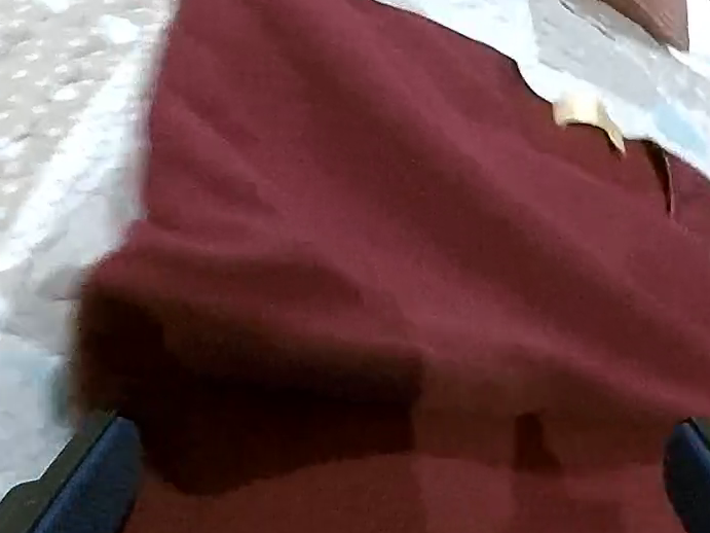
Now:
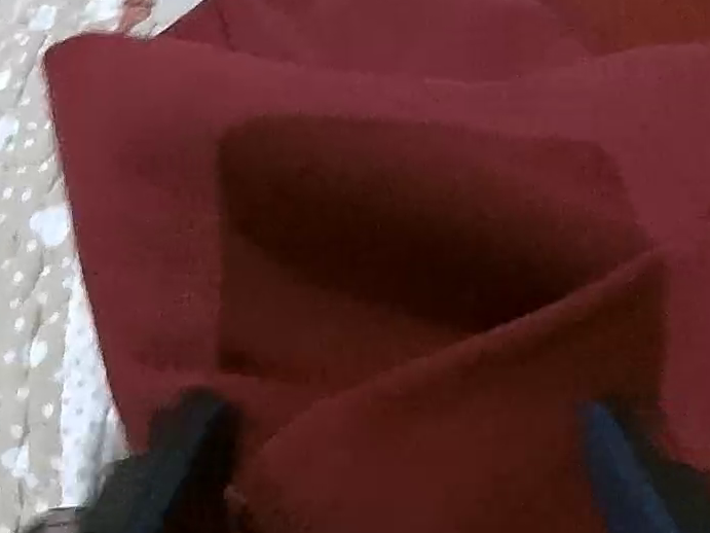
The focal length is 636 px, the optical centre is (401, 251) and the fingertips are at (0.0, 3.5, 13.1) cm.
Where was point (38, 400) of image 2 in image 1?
[49, 121]
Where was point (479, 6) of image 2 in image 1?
[474, 85]
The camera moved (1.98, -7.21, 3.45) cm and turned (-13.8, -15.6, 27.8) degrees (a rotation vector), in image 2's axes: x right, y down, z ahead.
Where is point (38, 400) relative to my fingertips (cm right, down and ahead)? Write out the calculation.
Same point in image 1: (49, 121)
Lens distortion: large, but it mostly cancels out here
Corrected for the turn = (49, 121) rotated by (13.8, 15.6, -27.8) degrees = (182, 114)
Disparity in y = 114 − 400 = -286 px
Pixels from centre = 114 − 251 = -137 px
Depth = (focal length × move down − pixels from centre × move ahead) ÷ disparity = (636 × (-7.21) − (-137) × 3.45) ÷ (-286) = (-4585.56 − (-472.65)) ÷ (-286) = -4112.91 ÷ (-286) = 14.4 cm
Right of the camera ≈ -9.5 cm
Down from the camera ≈ 3.9 cm
From the fingertips = (right, down, depth) − fingertips = (-9.5, 3.9, 14.4) − (0.0, 3.5, 13.1) = (-9.5, 0.4, 1.3) cm
If I closed now, would that point be between the fingertips? no
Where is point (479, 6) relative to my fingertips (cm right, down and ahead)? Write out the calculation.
Same point in image 1: (474, 85)
Lens distortion: large, but it mostly cancels out here
Corrected for the turn = (474, 85) rotated by (13.8, 15.6, -27.8) degrees = (527, -166)
Disparity in y = -166 − 6 = -172 px
Pixels from centre = -166 − 251 = -417 px
Depth = (focal length × move down − pixels from centre × move ahead) ÷ disparity = (636 × (-7.21) − (-417) × 3.45) ÷ (-172) = (-4585.56 − (-1438.65)) ÷ (-172) = -3146.91 ÷ (-172) = 18.3 cm
Right of the camera ≈ 2.4 cm
Down from the camera ≈ -7.5 cm
From the fingertips = (right, down, depth) − fingertips = (2.4, -7.5, 18.3) − (0.0, 3.5, 13.1) = (2.4, -11.0, 5.2) cm
If I closed now, would that point be between the fingertips? no
